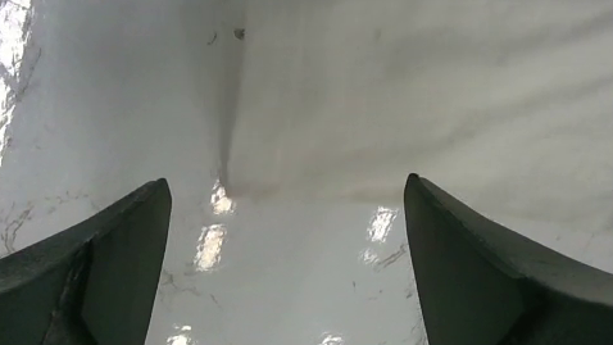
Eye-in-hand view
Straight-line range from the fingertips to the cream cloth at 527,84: six inches.
